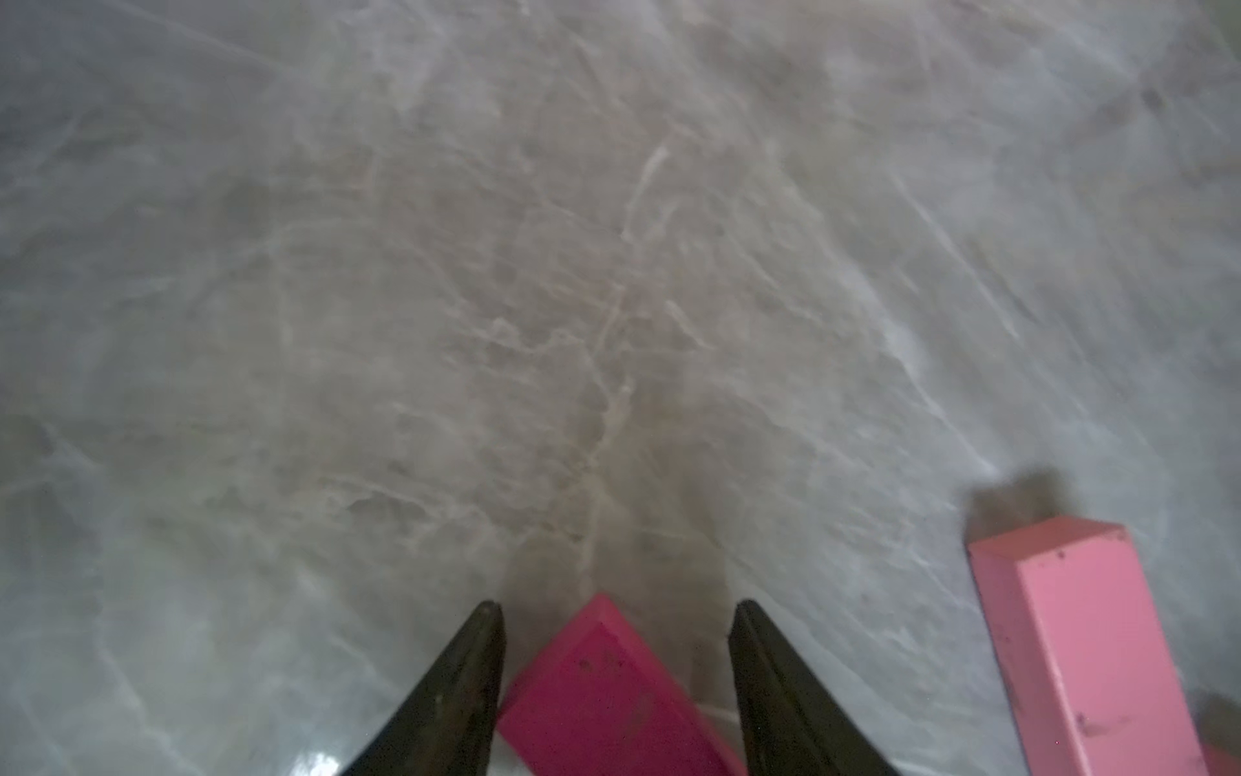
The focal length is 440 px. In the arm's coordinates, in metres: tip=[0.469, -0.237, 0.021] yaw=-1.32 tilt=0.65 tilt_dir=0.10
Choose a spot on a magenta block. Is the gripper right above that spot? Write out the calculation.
Magenta block: pixel (598, 698)
Where the gripper would land: (618, 629)
Offset right in the picture ≈ -0.004 m
Offset up in the picture ≈ -0.009 m
Picture right, in the arm's axes = (cos(yaw), sin(yaw)) = (cos(-1.32), sin(-1.32)) = (0.248, -0.969)
Picture up, in the arm's axes = (-sin(yaw), cos(yaw)) = (0.969, 0.248)
Move = offset right * picture right + offset up * picture up = -0.004 * (0.248, -0.969) + (-0.009) * (0.969, 0.248) = (-0.010, 0.002) m
Target = tip + move = (0.469, -0.237) + (-0.010, 0.002) = (0.459, -0.235) m
Length of the move = sqrt((-0.010)^2 + 0.002^2) = 0.010 m
Lined up (within 0.02 m)? 0.010 < 0.02, so yes
